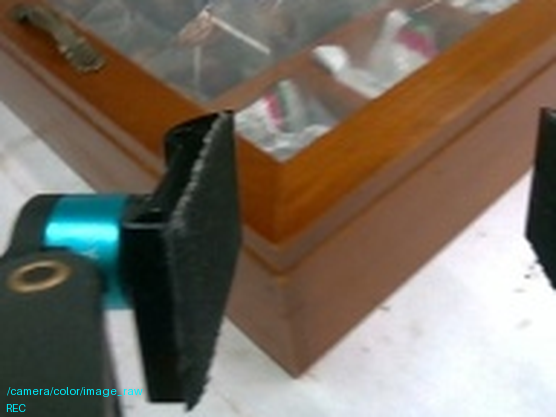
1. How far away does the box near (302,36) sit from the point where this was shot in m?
I'd say 0.230 m.
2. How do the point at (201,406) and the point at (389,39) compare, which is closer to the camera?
The point at (201,406) is nearer.
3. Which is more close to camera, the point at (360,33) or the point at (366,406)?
The point at (366,406) is closer to the camera.
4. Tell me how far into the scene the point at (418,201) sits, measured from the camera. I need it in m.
About 0.184 m from the camera.
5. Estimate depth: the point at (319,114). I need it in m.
0.204 m or so.
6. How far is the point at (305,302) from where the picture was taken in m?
Approximately 0.168 m.
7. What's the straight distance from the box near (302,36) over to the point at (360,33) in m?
Estimated: 0.021 m.
